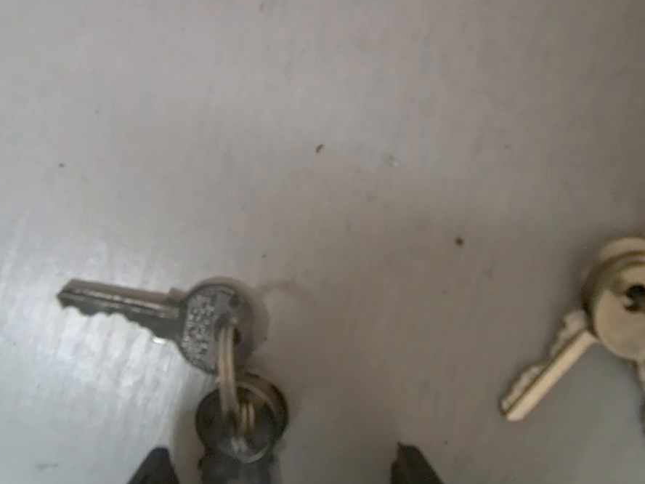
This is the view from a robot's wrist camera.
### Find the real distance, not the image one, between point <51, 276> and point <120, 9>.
~0.050 metres

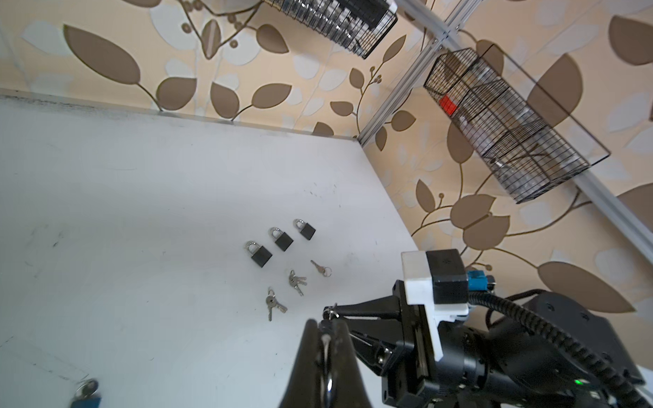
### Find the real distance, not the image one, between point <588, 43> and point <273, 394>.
~0.880 metres

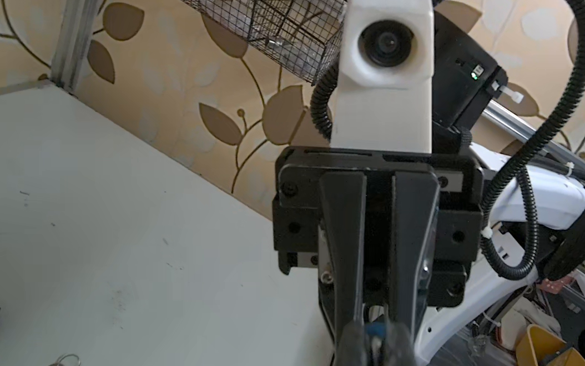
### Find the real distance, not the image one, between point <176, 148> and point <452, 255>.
~0.798 metres

